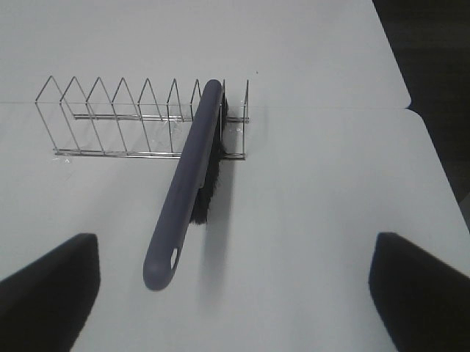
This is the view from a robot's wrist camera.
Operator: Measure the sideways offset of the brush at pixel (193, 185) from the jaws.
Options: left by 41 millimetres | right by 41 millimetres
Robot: left by 41 millimetres
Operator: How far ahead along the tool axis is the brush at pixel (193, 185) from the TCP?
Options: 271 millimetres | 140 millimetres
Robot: 271 millimetres
